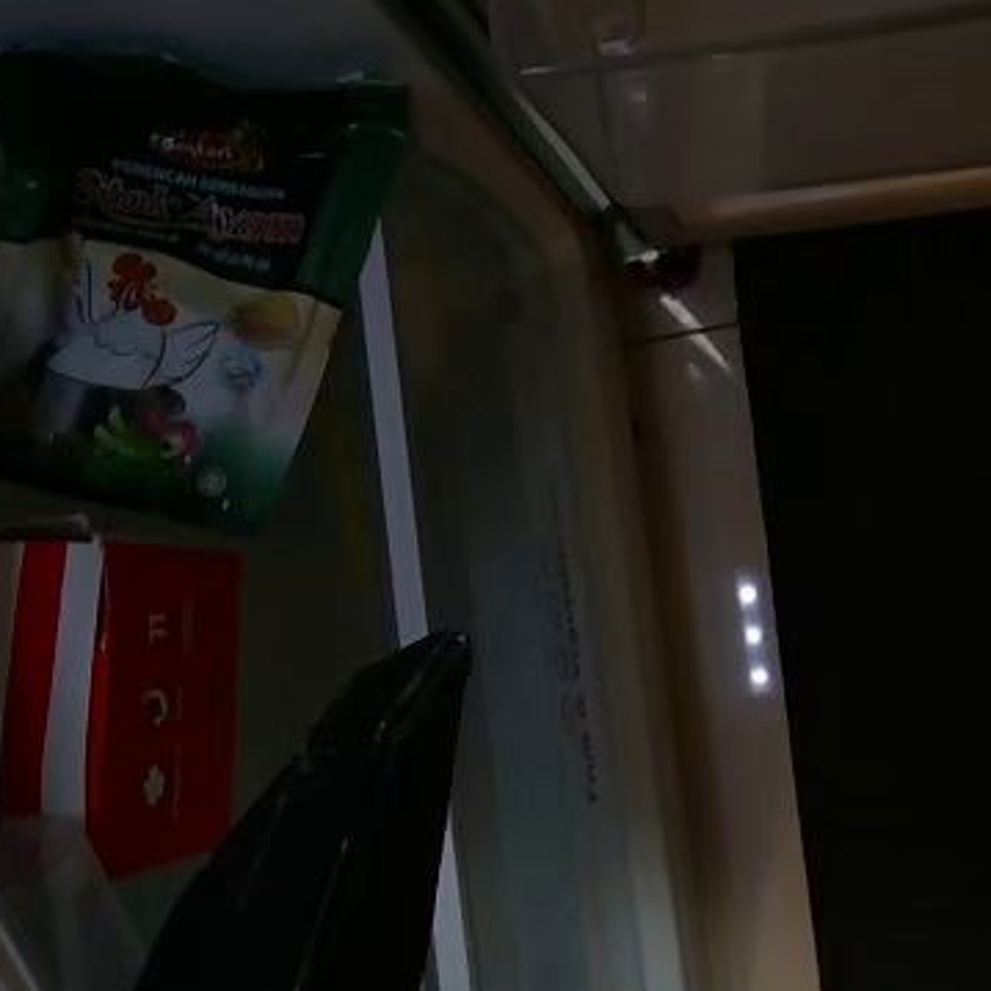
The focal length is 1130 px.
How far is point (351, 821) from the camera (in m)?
0.080
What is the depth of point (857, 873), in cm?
64.6
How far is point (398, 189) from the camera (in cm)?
43.7
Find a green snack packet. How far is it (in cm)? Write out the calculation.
Pixel: (178, 285)
Edge pixels: (133, 506), (186, 70)
Size in pixels = √((186 - 133)² + (506 - 70)²) = 439 px
Real size ≈ 15.9 cm
Distance from the camera = focal length × real size / size in pixels = 1130 × 15.9 / 439 = 40.9 cm
